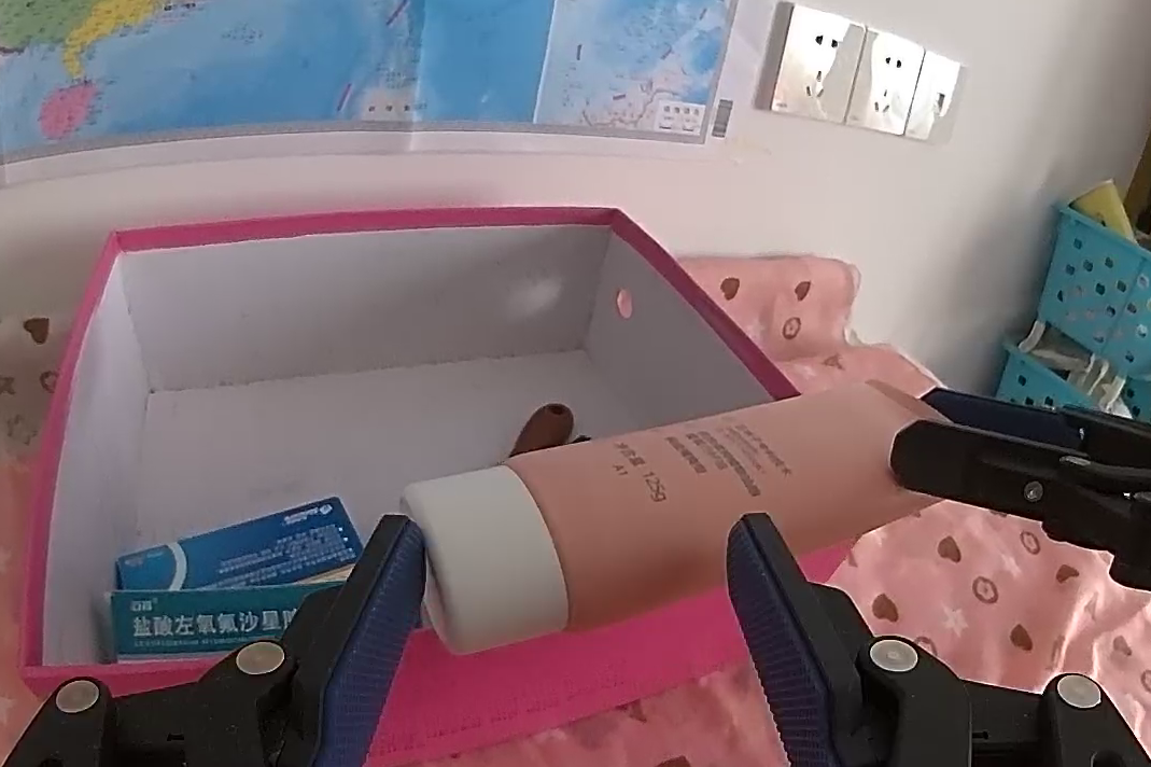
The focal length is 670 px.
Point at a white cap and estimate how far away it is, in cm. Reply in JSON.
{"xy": [486, 559], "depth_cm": 11.6}
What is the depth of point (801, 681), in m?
0.076
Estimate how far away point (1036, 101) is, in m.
0.588
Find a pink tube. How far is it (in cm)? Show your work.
Pixel: (706, 484)
Endpoints: (664, 427), (699, 594)
Span in pixels = sqrt((699 - 664)^2 + (594 - 427)^2) = 171 px
Real span ≈ 3.8 cm
Depth = focal length * real span / span in pixels = 670 * 3.8 / 171 = 14.9 cm
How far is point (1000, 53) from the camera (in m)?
0.523
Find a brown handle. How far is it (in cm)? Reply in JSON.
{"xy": [550, 427], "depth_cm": 35.8}
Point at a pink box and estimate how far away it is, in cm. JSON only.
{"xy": [577, 688], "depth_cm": 21.8}
